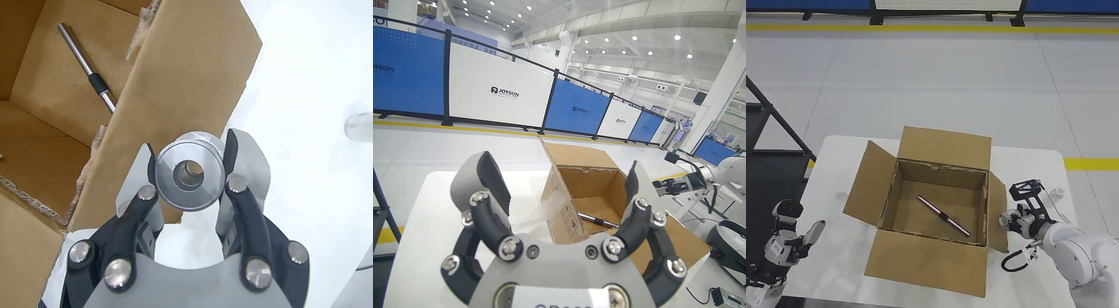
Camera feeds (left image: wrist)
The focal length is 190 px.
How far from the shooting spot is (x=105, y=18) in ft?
0.951

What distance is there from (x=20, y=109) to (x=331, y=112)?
1.665ft

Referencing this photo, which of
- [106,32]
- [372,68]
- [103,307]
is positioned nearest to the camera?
[103,307]

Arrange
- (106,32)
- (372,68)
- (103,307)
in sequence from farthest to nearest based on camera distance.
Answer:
1. (106,32)
2. (372,68)
3. (103,307)

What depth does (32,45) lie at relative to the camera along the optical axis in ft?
1.053

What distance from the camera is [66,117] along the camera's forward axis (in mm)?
326

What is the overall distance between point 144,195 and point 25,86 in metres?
0.395

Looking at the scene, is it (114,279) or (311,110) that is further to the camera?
(311,110)

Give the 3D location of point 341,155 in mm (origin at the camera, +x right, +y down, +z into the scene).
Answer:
(216, 5, 248)

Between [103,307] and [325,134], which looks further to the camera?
[325,134]

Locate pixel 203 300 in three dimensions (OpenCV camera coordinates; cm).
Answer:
(0.5, 4.3, 5.9)

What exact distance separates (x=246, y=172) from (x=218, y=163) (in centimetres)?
1.4

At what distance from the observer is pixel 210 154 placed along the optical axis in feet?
0.306

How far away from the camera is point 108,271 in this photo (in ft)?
0.204

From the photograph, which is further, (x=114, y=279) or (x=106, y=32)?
(x=106, y=32)

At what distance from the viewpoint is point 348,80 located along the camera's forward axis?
0.232 meters

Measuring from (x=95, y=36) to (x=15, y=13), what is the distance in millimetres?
131

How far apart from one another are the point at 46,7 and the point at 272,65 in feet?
1.303

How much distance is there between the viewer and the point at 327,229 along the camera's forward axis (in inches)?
10.44

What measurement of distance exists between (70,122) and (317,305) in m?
0.489

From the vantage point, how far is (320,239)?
0.883 ft

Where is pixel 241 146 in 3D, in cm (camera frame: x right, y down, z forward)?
(2.8, -0.3, 9.7)

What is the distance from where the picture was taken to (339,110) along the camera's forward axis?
240mm
